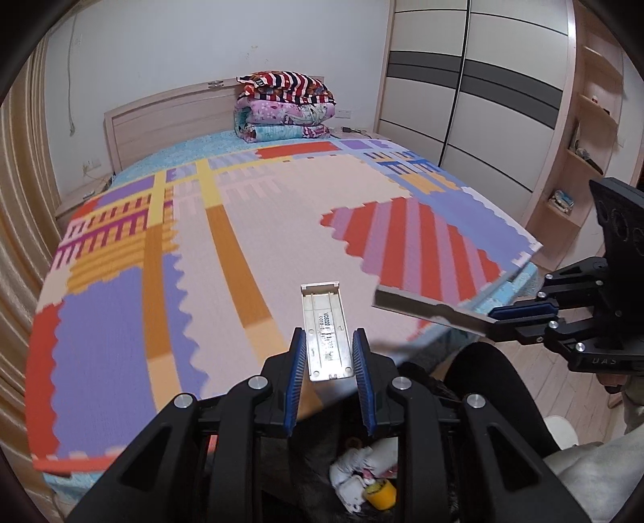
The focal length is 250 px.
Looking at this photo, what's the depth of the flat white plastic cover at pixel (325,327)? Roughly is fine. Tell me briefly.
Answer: 14 cm, roughly.
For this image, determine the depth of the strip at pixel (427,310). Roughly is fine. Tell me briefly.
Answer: That's 15 cm.
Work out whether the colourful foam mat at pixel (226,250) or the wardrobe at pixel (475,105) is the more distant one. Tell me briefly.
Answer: The wardrobe, by depth.
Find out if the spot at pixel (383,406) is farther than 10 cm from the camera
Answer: no
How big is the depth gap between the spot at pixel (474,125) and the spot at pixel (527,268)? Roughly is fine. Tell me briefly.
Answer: Roughly 59 cm.
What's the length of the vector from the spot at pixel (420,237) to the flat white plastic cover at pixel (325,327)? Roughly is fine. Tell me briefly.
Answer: roughly 21 cm
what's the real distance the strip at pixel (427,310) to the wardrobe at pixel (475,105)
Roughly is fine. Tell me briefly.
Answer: Estimated: 198 cm.
